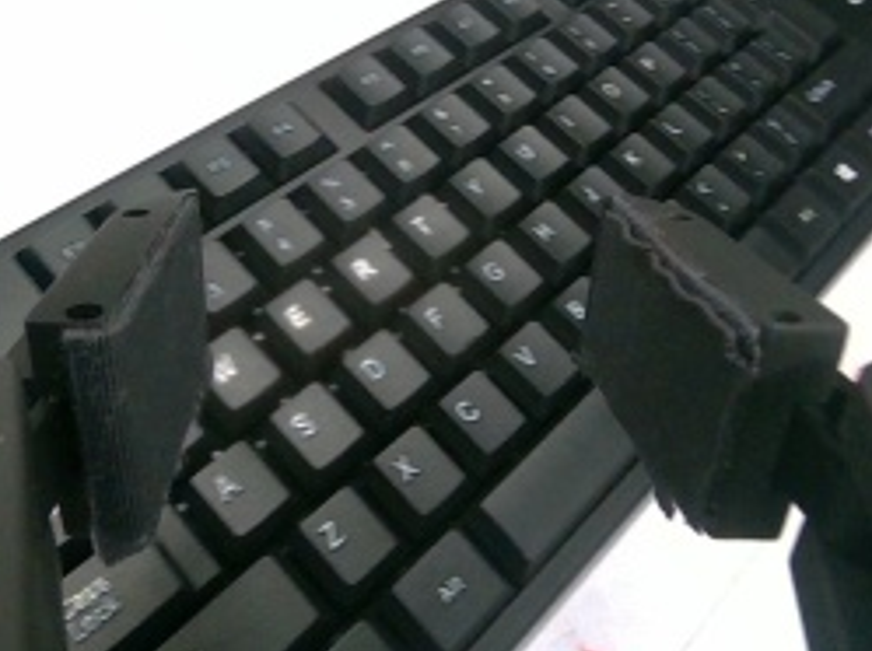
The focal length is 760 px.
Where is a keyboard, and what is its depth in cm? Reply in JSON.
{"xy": [730, 57], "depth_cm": 22.2}
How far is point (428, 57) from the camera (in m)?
0.20
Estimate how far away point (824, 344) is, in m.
0.08
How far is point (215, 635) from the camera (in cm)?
12.7
